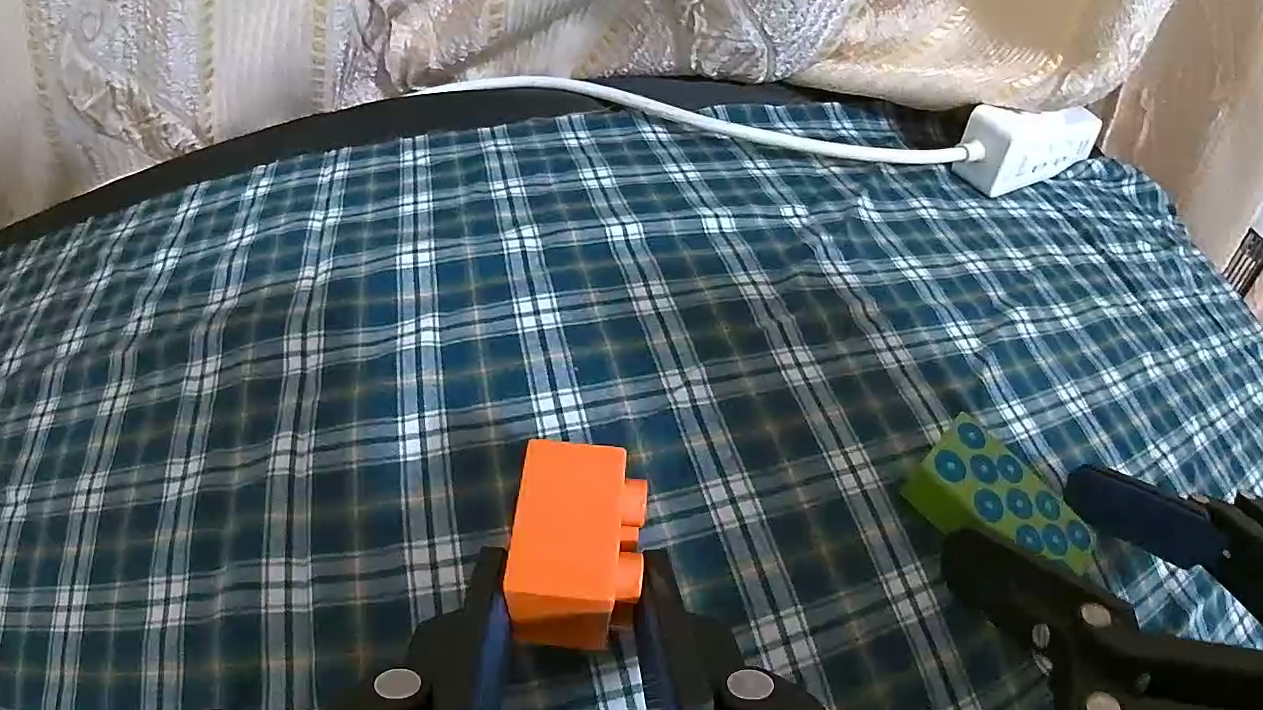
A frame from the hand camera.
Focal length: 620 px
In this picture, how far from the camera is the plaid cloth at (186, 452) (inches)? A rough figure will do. 6 in.
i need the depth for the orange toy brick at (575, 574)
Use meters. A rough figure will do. 0.10 m.
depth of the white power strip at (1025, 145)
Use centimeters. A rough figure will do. 24 cm.
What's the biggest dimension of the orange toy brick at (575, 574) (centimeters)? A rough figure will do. 4 cm.
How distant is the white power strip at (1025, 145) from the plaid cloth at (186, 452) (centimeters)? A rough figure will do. 40 cm.
